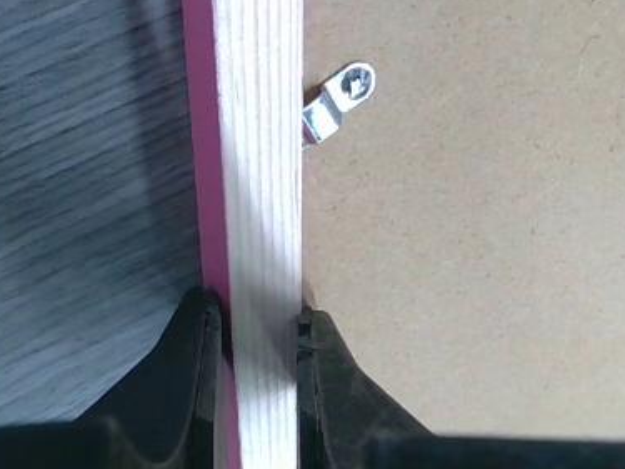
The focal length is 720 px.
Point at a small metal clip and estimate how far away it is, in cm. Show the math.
Position in the image: (345, 89)
Edges: (303, 136), (367, 66)
Apparent size = √((367 - 303)² + (136 - 66)²) = 95 px
True size ≈ 1.9 cm
Distance = focal length · true size / apparent size = 720 · 1.9 / 95 = 14.4 cm
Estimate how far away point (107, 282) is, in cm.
14.3
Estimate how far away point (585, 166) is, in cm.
17.6
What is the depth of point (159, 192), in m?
0.14
